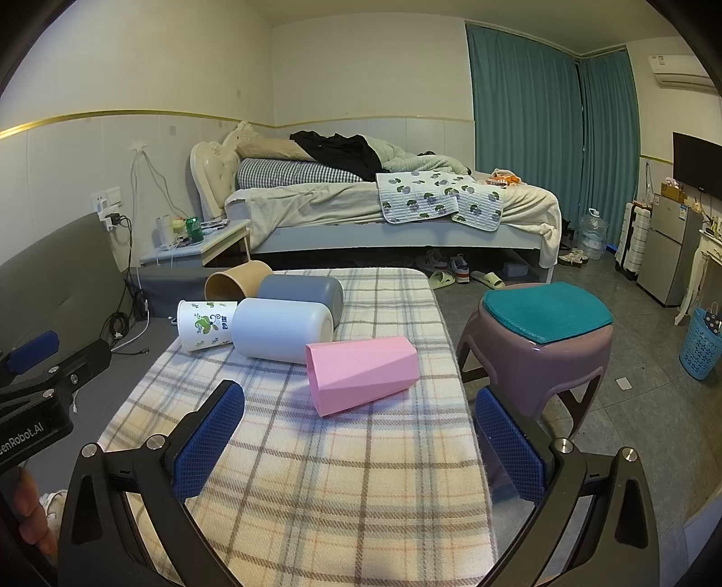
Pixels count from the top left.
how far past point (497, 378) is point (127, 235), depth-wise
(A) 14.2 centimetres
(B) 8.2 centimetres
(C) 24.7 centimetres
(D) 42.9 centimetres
(D) 42.9 centimetres
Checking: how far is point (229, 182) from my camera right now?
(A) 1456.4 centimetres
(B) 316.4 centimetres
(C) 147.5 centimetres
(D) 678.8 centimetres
(C) 147.5 centimetres
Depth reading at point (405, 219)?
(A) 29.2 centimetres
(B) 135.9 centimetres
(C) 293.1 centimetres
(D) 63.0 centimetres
(B) 135.9 centimetres
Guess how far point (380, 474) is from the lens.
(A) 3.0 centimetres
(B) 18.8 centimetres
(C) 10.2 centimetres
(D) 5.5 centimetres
(B) 18.8 centimetres
